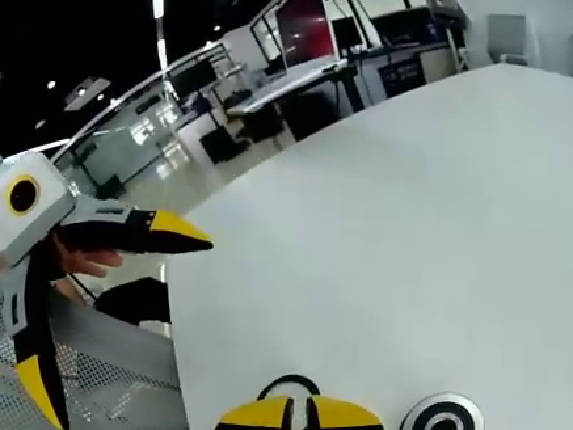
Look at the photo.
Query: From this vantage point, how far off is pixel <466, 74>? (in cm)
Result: 61.7 centimeters
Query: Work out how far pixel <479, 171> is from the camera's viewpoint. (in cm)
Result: 24.7 centimeters
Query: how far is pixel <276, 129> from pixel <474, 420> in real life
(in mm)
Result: 3504 millimeters
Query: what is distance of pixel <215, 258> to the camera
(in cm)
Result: 31.7 centimeters
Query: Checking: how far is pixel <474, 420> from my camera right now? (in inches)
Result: 3.0 inches
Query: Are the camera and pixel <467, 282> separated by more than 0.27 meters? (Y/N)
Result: N
